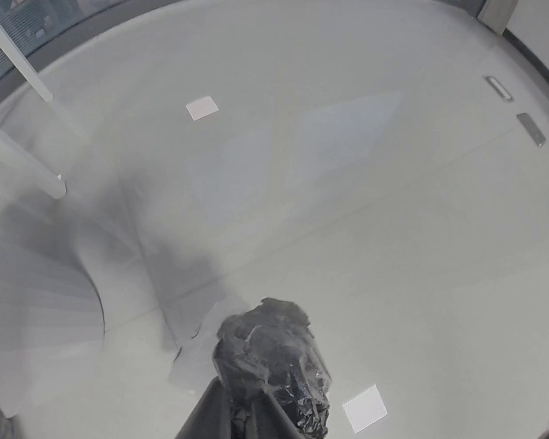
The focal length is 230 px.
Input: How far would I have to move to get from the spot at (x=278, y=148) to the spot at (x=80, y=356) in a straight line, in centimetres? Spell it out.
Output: thirty-seven centimetres
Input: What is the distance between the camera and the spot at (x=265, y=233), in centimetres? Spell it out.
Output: twenty-eight centimetres
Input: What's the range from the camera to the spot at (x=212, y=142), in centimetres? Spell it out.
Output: thirty-four centimetres
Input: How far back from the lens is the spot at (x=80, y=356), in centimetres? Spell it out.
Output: sixteen centimetres
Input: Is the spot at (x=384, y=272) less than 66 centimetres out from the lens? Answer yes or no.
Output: yes
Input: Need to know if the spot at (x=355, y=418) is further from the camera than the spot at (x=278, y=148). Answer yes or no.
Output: no
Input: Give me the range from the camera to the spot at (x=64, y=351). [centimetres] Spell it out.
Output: fourteen centimetres
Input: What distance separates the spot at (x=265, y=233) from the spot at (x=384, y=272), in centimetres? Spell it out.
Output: sixteen centimetres
